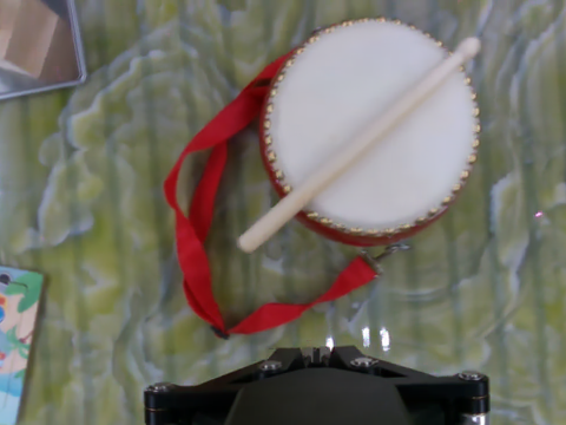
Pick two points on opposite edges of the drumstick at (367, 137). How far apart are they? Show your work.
Actual size ~ 22.8 cm
Endpoints: (241, 248), (479, 40)
Apparent size = sqrt((479 - 241)**2 + (248 - 40)**2) = 316 px
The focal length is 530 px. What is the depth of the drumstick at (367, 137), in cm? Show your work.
Depth = focal length * actual size / apparent size = 530 * 22.8 / 316 = 38.2 cm
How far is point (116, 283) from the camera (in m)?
0.508
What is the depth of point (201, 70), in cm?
50.8
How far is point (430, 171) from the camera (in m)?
0.402
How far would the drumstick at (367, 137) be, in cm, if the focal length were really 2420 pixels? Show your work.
Depth = focal length * actual size / apparent size = 2420 * 22.8 / 316 = 174.6 cm
